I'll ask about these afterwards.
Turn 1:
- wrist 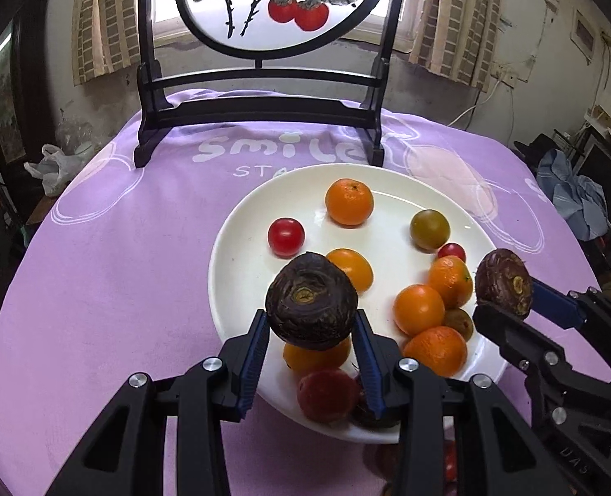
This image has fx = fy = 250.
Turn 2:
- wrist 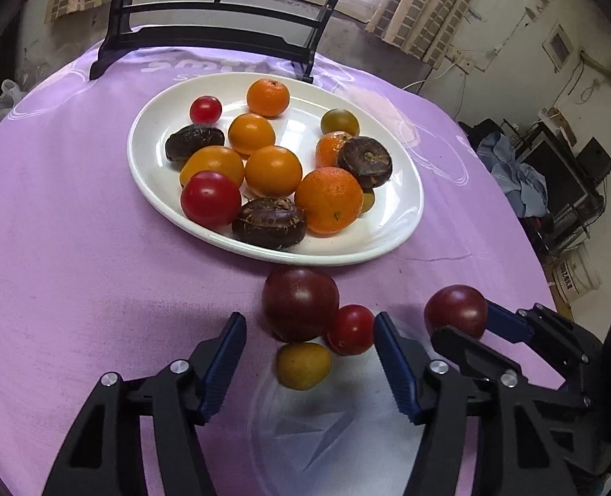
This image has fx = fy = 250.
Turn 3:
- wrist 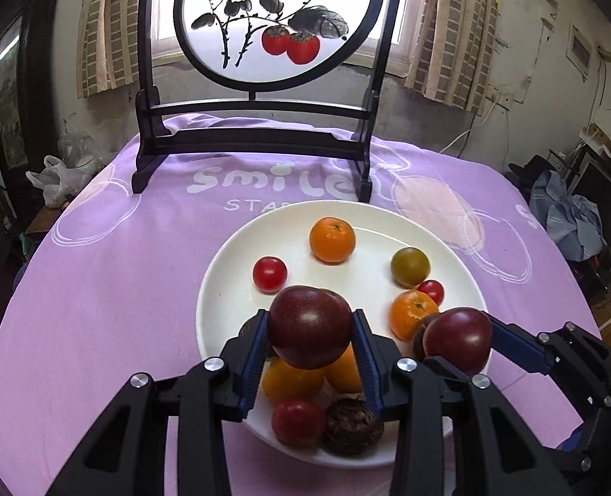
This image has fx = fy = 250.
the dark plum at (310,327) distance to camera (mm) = 102
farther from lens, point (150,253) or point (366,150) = point (366,150)
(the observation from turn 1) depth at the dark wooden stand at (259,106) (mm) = 329
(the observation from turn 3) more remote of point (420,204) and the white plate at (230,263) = point (420,204)
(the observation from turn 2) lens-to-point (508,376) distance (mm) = 60
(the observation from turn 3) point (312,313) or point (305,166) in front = point (312,313)
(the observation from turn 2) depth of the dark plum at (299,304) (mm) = 119
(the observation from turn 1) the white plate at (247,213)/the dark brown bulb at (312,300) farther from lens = white plate
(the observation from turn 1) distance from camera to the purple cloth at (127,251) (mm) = 199
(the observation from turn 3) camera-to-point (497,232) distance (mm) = 327
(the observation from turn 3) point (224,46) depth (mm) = 261
